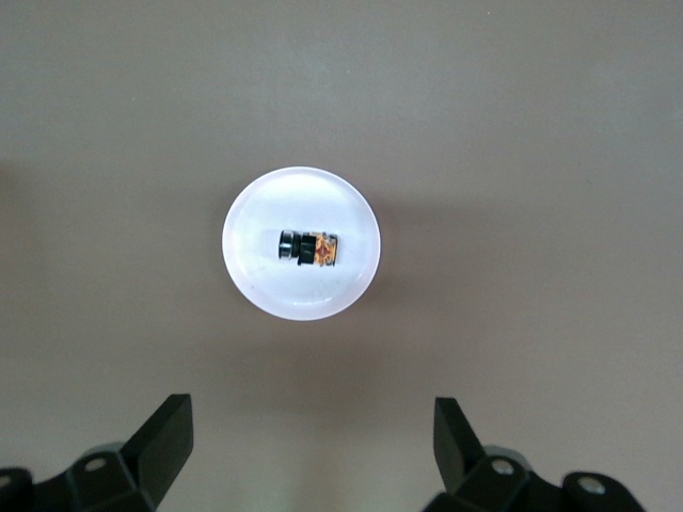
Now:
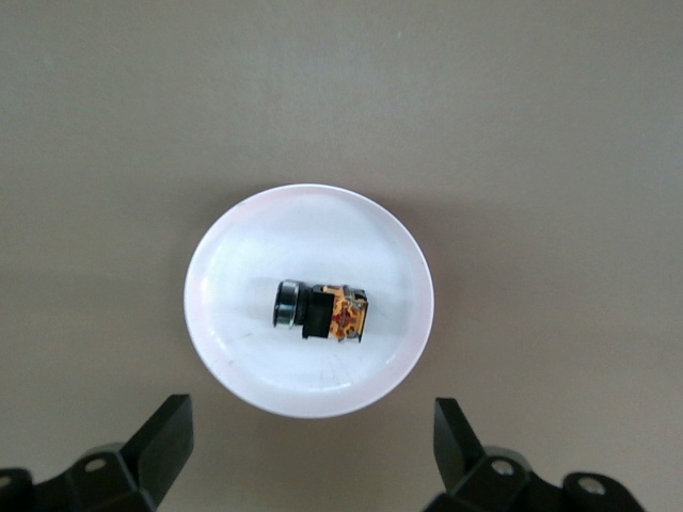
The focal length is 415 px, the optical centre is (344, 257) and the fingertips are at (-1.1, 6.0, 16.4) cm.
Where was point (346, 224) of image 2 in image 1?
[322, 192]
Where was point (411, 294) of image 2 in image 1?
[367, 236]
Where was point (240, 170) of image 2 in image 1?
[252, 161]
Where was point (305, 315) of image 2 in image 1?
[298, 250]
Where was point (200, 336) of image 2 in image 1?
[232, 269]
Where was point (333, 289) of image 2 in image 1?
[316, 234]
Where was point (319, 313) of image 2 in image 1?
[307, 248]
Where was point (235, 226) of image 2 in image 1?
[251, 196]
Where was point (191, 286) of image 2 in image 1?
[226, 236]
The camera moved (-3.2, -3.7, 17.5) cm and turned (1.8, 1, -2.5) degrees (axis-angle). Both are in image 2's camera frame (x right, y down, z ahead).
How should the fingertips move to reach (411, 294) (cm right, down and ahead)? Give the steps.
In image 1: (367, 236)
Lens distortion: small
Without the rotation = (367, 236) rotated by (-1.8, -1, 2.5) degrees = (360, 250)
Disparity in x = 360 - 411 = -51 px
Pixels from centre = 360 - 344 = 16 px
Depth = (focal length * move right - pixels from centre * move ahead) / disparity = (415 * (-3.2) - 16 * 17.5) / (-51) = (-1328 - 280) / (-51) = -1608 / (-51) = 31.5 cm
Right of the camera = (x - centre x) * depth / focal length = (411 - 344) * 31.5 / 415 = 5.1 cm
Down from the camera = (y - centre y) * depth / focal length = (294 - 257) * 31.5 / 415 = 2.8 cm
Offset = (right, down, depth) - fingertips = (5.1, 2.8, 31.5) - (-1.1, 6.0, 16.4) = (6.2, -3.2, 15.1) cm
Would the fingertips close on that exact spot? no
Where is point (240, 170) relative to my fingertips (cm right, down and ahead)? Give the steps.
In image 1: (252, 161)
Lens distortion: small
Without the rotation = (252, 161) rotated by (-1.8, -1, 2.5) degrees = (249, 170)
Disparity in x = 249 - 240 = 9 px, too small to triangulate
Estimated depth ≈ 30.2 cm
Right of the camera = (x - centre x) * depth / focal length = (240 - 344) * 30.2 / 415 = -7.6 cm
Down from the camera = (y - centre y) * depth / focal length = (170 - 257) * 30.2 / 415 = -6.3 cm
Offset = (right, down, depth) - fingertips = (-7.6, -6.3, 30.2) - (-1.1, 6.0, 16.4) = (-6.5, -12.3, 13.8) cm
Would the fingertips close on that exact spot? no
